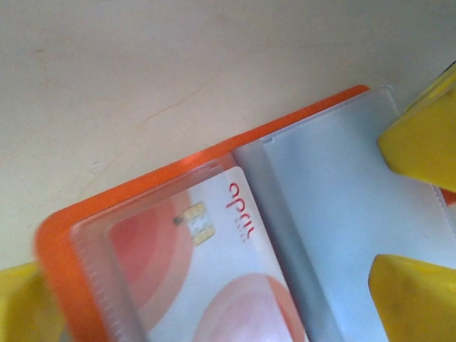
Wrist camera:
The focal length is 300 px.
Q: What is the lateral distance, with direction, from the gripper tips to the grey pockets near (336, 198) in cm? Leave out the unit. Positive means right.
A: 4.7
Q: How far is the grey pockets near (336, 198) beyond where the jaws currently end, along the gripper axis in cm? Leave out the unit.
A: 3.1
